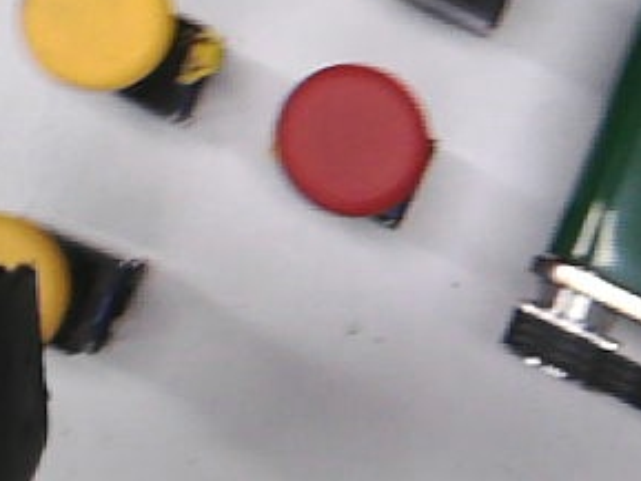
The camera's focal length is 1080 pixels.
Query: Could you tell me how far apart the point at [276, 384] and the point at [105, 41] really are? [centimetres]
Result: 12.1 centimeters.
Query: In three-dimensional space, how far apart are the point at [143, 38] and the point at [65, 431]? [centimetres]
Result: 13.2 centimeters.
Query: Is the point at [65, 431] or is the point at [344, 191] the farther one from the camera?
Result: The point at [65, 431].
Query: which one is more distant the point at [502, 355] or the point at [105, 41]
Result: The point at [502, 355].
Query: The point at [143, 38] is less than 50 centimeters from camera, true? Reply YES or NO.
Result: YES.
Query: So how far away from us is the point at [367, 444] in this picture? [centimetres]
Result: 33.5 centimeters.
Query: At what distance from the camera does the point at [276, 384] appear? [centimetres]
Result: 33.8 centimeters.
